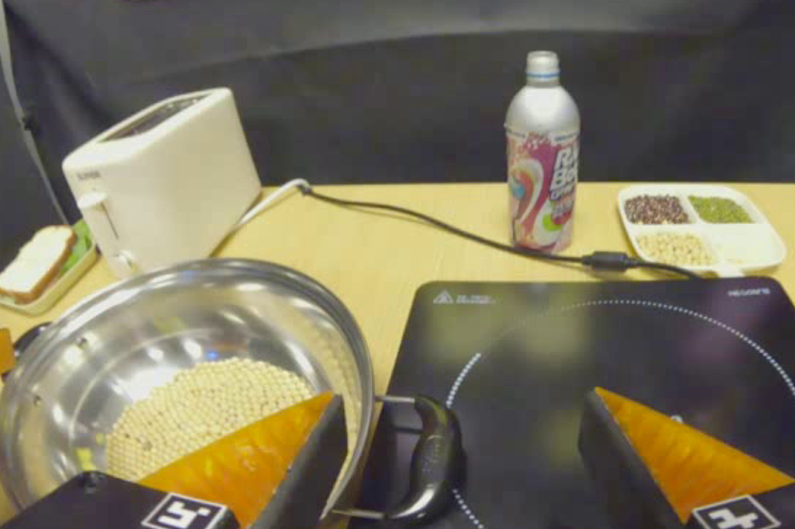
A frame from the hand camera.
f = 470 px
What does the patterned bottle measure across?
6.2 cm
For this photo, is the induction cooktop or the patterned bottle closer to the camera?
the induction cooktop
